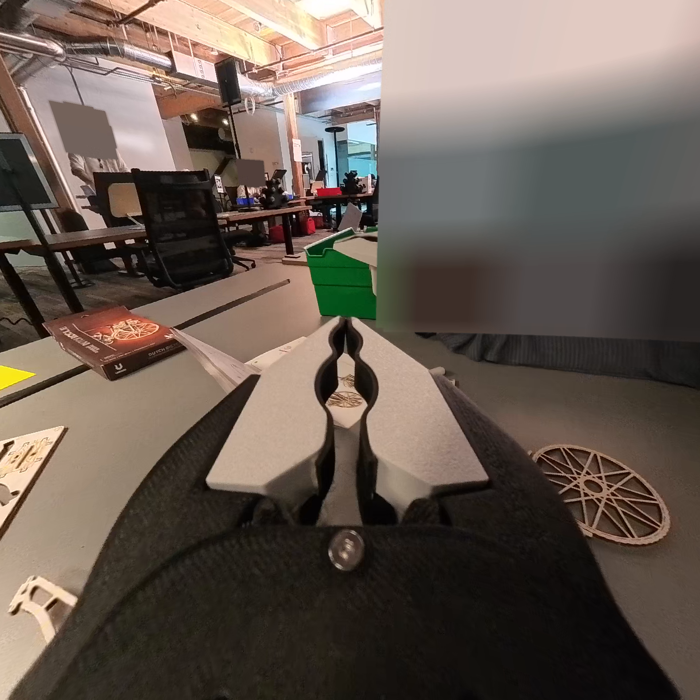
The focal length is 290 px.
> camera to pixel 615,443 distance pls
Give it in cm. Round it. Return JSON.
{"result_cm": 21}
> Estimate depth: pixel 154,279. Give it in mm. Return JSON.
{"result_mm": 1909}
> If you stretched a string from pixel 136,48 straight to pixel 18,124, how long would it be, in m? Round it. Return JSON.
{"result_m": 2.13}
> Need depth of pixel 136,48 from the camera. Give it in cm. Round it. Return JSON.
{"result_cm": 419}
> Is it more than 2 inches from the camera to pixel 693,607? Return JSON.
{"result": true}
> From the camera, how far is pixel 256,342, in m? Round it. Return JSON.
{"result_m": 0.38}
